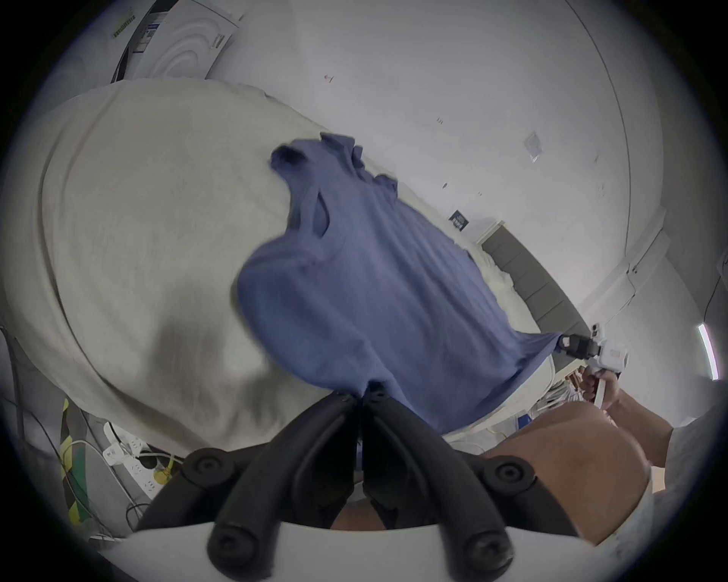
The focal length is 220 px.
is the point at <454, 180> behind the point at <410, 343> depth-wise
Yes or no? Yes
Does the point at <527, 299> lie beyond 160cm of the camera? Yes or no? No
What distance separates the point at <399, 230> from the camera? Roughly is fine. Looks like 30cm.
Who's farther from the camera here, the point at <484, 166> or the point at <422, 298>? The point at <484, 166> is the farther one.
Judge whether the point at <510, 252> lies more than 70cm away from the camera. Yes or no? Yes
